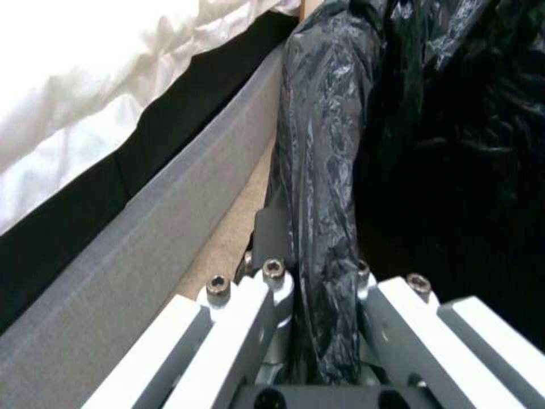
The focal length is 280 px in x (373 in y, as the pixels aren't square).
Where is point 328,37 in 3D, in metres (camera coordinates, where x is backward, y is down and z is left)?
(-0.118, -0.054, -0.024)

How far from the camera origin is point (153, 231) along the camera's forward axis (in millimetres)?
494

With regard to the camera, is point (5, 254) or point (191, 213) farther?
point (191, 213)

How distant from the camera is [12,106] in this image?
0.226 metres

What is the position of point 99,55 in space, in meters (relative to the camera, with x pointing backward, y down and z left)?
(-0.279, -0.114, 0.176)

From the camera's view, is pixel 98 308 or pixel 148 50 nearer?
pixel 148 50

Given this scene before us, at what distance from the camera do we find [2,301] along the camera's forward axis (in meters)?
0.312

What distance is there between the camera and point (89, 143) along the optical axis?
296 millimetres

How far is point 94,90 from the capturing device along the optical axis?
0.283 m

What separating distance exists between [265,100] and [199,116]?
305 mm

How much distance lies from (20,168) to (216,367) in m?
0.292

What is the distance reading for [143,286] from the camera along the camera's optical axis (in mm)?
495

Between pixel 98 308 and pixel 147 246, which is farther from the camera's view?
pixel 147 246

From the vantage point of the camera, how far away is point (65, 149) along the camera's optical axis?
277mm

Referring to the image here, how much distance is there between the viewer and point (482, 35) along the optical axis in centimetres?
15.2

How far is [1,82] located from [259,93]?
640 millimetres

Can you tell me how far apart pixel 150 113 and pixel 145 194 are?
0.107 metres

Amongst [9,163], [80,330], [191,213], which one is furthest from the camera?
[191,213]

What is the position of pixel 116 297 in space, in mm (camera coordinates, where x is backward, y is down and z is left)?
(-442, 114, 252)

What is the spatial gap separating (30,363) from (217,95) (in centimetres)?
49.0

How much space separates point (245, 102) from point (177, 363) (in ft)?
2.381

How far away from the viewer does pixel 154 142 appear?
19.28 inches

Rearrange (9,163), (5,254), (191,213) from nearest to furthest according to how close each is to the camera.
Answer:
(9,163) → (5,254) → (191,213)
